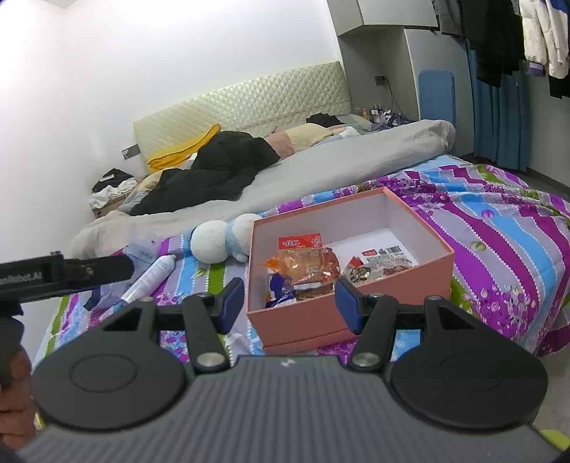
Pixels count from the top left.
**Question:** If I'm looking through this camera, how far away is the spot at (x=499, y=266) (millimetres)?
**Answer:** 419 millimetres

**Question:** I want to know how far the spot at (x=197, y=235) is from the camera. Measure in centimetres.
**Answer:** 71.2 centimetres

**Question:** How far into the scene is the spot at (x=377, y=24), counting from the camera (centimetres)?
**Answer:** 145.0 centimetres

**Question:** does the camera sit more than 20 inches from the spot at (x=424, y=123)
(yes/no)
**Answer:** Yes

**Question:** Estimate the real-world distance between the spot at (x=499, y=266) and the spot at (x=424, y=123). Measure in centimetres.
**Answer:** 89.5 centimetres

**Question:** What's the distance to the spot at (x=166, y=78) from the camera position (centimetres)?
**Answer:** 183.7 centimetres

